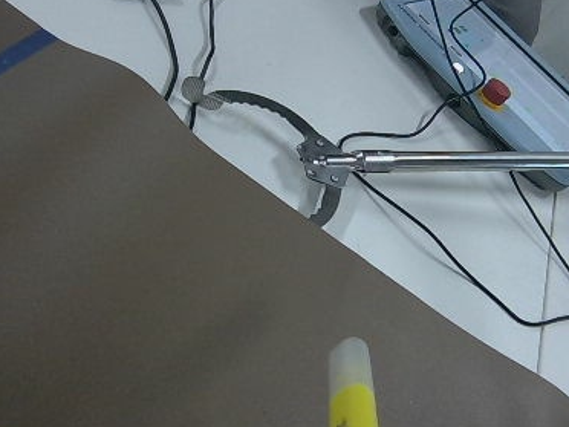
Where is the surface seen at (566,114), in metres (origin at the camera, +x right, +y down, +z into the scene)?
(0.343, -0.121, 0.850)

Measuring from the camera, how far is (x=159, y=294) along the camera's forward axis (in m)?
0.306

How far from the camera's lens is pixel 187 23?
0.631m

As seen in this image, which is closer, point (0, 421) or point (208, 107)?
point (0, 421)

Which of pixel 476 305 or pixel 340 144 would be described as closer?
pixel 476 305

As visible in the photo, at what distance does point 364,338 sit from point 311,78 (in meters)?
0.379

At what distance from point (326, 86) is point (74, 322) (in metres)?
0.451

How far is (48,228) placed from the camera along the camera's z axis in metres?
0.299

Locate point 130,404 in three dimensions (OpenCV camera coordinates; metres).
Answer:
(-0.057, 0.071, 0.269)

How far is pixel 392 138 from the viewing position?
68.0cm

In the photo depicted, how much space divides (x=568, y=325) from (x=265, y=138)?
322 millimetres

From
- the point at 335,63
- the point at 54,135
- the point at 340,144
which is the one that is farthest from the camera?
the point at 335,63

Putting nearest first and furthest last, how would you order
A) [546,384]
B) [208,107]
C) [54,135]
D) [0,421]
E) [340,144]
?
[0,421] < [54,135] < [546,384] < [208,107] < [340,144]

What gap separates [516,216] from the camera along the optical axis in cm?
70.7

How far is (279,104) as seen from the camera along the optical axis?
1.921 ft

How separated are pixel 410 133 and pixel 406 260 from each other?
0.172 meters

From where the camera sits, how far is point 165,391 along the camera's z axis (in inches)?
10.99

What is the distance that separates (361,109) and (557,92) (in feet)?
1.091

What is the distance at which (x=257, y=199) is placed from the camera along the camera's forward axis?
0.373 meters

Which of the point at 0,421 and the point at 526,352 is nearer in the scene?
the point at 0,421

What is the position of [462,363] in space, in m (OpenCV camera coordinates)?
(0.094, 0.079, 0.371)

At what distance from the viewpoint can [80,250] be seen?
300 millimetres

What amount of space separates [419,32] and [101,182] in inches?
21.58
